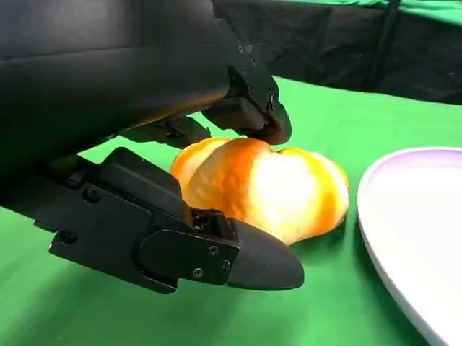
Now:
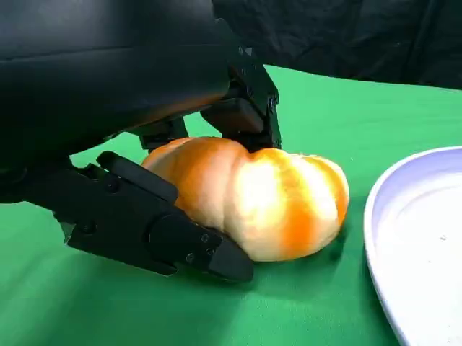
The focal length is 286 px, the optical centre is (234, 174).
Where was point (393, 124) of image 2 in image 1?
[366, 127]
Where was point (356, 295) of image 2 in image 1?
[355, 265]
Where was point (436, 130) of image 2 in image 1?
[401, 133]
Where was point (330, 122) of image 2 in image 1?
[313, 124]
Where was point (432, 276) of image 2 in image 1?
[411, 247]
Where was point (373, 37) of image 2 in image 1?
[339, 48]
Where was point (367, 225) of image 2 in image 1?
[362, 208]
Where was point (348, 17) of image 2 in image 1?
[317, 28]
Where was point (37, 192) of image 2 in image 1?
on the gripper
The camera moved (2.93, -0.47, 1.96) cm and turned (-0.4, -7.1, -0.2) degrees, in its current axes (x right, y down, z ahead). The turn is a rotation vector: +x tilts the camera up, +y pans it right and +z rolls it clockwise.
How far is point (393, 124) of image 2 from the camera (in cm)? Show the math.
In image 1: (366, 127)
Lens distortion: small
With the camera's turn undone = (366, 127) rotated by (0.4, 7.1, 0.2) degrees = (412, 122)
Disparity in x = 412 - 393 = 19 px
Pixels from centre = 412 - 234 = 178 px
Depth = (focal length × move right - pixels from centre × move ahead) / disparity = (286 × 2.93 - 178 × 1.96) / 19 = (837.98 - 348.88) / 19 = 489.1 / 19 = 25.7 cm
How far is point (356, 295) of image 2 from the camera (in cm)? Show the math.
In image 1: (355, 265)
Lens distortion: small
With the camera's turn undone = (355, 265) rotated by (0.4, 7.1, 0.2) degrees = (399, 269)
Disparity in x = 399 - 356 = 43 px
Pixels from centre = 399 - 234 = 165 px
Depth = (focal length × move right - pixels from centre × move ahead) / disparity = (286 × 2.93 - 165 × 1.96) / 43 = (837.98 - 323.4) / 43 = 514.58 / 43 = 12.0 cm
